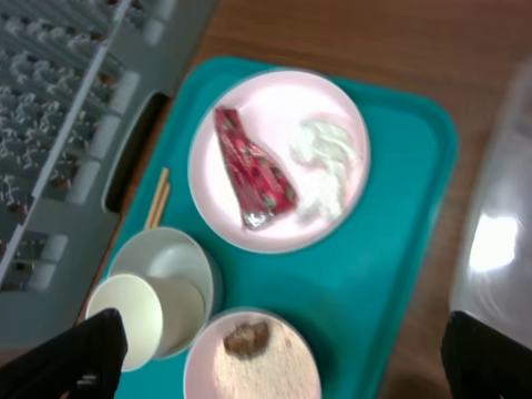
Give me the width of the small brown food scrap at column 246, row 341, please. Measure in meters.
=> 0.040
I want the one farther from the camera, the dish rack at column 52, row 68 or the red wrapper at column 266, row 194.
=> dish rack
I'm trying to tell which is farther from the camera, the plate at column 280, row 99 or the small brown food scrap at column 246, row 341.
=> plate
